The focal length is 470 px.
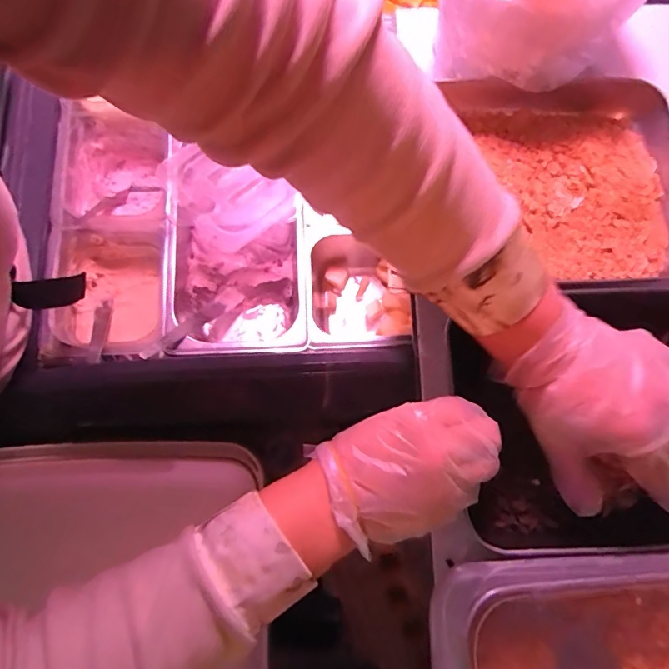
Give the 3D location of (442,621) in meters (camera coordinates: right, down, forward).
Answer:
(0.079, 0.209, 0.338)

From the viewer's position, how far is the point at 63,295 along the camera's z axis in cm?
51.2

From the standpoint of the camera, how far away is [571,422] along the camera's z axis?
31.0 centimetres

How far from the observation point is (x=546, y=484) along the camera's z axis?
377mm

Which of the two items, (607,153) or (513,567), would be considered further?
(607,153)

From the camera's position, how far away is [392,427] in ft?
0.953

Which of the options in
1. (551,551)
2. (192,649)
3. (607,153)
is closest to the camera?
(192,649)

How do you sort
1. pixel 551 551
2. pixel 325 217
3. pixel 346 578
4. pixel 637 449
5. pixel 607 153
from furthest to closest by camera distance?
pixel 325 217, pixel 346 578, pixel 607 153, pixel 551 551, pixel 637 449

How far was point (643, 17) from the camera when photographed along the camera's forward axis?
516 mm

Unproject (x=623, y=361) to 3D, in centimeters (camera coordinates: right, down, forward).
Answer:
(19.1, 1.8, 31.1)

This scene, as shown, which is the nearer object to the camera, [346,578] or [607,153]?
[607,153]

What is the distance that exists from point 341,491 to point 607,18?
16.63 inches

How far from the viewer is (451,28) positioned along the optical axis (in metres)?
0.409

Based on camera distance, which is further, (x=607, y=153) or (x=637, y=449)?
(x=607, y=153)

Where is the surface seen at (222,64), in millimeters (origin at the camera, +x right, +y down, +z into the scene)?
(-47, -113, 197)

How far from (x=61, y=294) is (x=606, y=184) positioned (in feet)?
1.834

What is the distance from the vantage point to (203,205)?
0.622m

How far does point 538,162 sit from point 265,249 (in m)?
0.362

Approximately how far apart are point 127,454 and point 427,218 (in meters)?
0.327

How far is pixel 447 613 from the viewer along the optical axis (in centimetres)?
33.9

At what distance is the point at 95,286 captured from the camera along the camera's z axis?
65.6cm

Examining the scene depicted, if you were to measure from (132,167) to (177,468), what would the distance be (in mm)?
537

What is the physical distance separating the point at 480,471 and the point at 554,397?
7.4cm
